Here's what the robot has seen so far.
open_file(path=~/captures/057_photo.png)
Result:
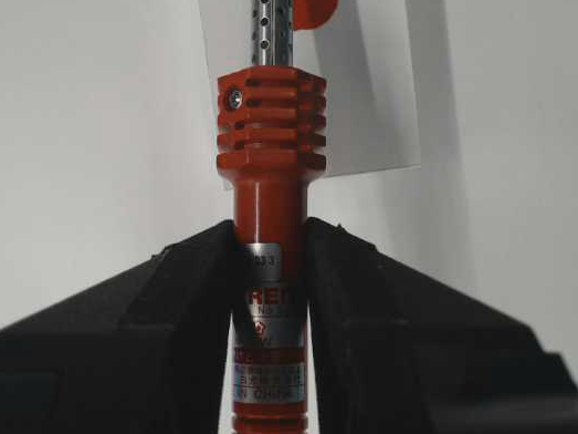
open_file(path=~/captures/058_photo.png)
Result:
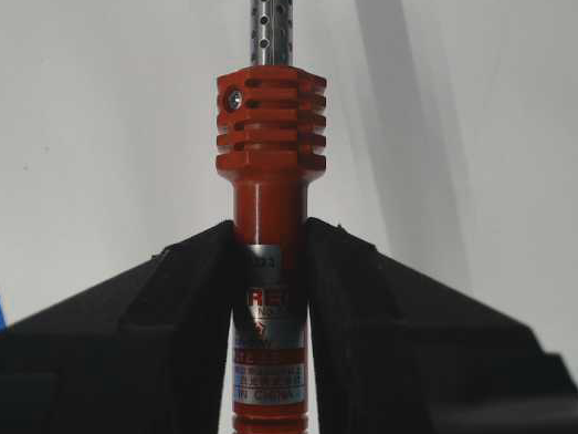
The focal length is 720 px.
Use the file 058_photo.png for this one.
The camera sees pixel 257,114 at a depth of 6 in.
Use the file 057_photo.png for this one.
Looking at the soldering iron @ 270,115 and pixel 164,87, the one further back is pixel 164,87.
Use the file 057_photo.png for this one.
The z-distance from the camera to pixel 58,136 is 8 in.
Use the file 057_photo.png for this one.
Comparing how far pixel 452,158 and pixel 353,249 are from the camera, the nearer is pixel 353,249.
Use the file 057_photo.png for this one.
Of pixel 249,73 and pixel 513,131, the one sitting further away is pixel 513,131.
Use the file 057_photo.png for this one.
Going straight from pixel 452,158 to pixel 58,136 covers 5 in.
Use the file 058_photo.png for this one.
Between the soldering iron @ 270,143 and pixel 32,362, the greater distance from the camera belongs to the soldering iron @ 270,143.
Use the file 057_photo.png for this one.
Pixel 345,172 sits 8 in from the camera.
